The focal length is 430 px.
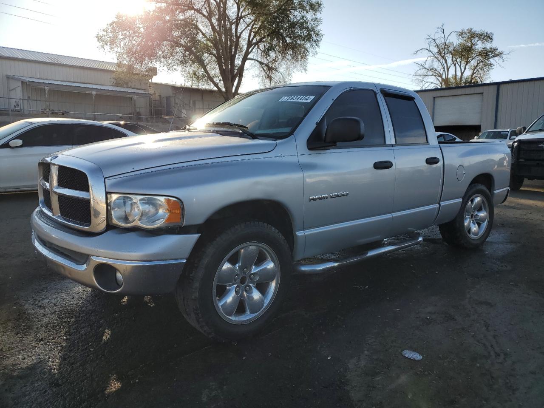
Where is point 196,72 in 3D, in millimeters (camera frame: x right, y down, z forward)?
(-5250, -9074, 29422)

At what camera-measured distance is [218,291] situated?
300 centimetres

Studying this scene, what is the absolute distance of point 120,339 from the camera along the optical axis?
3.04 meters

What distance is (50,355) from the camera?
9.22 ft

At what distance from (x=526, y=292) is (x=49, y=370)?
4011 millimetres

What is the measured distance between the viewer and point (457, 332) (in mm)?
3191

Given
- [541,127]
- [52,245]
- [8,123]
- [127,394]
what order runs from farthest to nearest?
[8,123], [541,127], [52,245], [127,394]

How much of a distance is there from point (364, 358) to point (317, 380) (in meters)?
0.42

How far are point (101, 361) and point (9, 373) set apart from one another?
53 centimetres

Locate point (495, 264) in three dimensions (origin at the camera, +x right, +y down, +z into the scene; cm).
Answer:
(253, 69, 482)

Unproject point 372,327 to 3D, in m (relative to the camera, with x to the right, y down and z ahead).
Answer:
(0.77, 0.94, 3.26)

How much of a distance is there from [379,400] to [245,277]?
1161 mm

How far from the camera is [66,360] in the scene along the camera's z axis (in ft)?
9.05

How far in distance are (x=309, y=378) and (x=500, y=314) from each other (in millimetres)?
1908

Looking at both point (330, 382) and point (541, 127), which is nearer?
point (330, 382)

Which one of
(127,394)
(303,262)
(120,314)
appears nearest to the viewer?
(127,394)

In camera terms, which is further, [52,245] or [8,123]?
[8,123]

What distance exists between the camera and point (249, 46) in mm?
28562

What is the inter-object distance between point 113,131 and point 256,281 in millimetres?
7039

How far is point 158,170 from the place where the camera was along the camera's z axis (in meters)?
2.64

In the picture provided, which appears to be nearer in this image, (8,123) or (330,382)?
(330,382)

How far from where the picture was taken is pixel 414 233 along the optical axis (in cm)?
509

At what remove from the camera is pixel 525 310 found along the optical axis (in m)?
3.59
